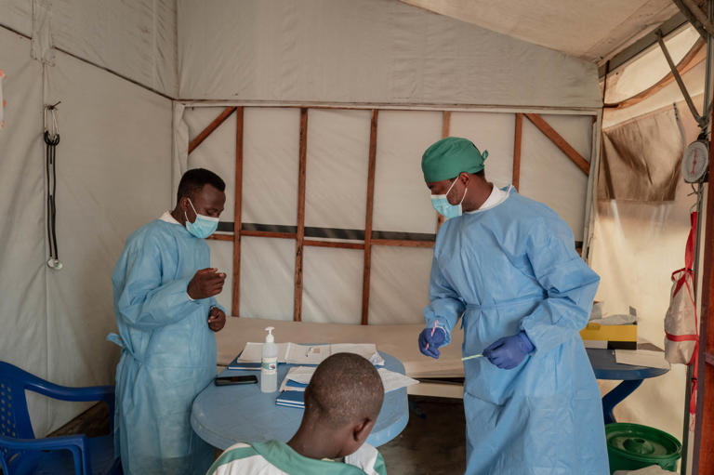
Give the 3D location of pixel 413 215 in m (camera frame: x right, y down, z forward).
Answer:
(0.46, -0.18, 3.98)

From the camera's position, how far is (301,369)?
6.59 ft

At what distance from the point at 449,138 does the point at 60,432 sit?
8.81ft

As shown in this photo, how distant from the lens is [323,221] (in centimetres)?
407

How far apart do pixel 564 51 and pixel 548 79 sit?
0.22 meters

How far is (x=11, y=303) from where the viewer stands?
2459 millimetres

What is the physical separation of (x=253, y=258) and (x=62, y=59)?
6.57 feet

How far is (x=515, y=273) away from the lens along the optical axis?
176cm

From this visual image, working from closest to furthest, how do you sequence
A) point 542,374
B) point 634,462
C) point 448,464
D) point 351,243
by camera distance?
1. point 542,374
2. point 634,462
3. point 448,464
4. point 351,243

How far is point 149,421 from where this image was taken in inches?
73.3

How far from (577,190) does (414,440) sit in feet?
7.49

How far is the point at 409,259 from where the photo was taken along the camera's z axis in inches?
158

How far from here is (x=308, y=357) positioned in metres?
2.21

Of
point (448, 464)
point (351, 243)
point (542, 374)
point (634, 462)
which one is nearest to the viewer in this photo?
point (542, 374)

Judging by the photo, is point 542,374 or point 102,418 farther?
point 102,418

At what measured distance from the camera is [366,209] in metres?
3.99

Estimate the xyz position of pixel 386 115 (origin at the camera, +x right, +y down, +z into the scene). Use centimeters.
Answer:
(24, -99, 395)

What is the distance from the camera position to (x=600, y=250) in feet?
12.2

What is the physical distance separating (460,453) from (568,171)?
7.46 ft

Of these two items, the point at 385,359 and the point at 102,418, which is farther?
the point at 102,418

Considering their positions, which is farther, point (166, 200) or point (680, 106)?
point (166, 200)

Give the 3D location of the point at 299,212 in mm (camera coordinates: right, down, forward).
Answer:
(-479, -210, 4059)

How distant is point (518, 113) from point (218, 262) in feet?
9.15
